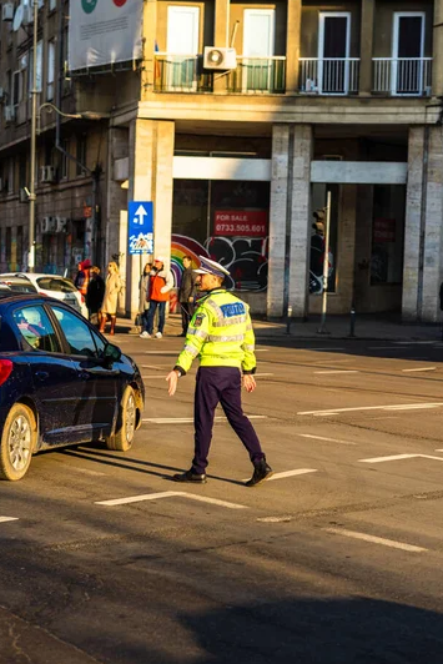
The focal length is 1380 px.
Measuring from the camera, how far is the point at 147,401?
1721 cm

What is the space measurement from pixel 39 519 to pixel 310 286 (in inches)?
1296

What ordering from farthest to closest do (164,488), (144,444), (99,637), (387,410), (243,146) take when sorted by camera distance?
(243,146)
(387,410)
(144,444)
(164,488)
(99,637)

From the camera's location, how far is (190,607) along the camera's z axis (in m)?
6.62

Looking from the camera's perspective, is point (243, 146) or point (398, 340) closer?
point (398, 340)

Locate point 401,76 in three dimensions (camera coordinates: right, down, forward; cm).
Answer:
(506, -719, 3881)

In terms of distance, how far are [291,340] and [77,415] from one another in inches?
849

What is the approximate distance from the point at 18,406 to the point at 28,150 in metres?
46.9

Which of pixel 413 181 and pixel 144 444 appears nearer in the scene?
pixel 144 444

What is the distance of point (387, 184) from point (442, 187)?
204 cm

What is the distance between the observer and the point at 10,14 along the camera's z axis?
186 ft

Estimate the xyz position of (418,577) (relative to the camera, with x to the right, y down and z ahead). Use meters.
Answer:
(1.08, 1.34, 7.51)

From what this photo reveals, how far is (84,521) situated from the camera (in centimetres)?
890

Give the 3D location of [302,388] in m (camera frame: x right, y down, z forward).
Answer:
(1.16, 0.81, 19.69)

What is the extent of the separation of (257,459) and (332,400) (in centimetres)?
764

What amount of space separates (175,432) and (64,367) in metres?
3.12

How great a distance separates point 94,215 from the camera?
1755 inches

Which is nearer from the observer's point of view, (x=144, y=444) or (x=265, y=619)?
(x=265, y=619)

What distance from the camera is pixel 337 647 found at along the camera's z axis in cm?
598

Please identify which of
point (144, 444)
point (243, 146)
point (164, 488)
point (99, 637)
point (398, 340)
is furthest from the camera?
point (243, 146)

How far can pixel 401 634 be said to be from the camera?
6237mm

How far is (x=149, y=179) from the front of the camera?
3921 cm

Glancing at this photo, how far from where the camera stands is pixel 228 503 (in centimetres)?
985
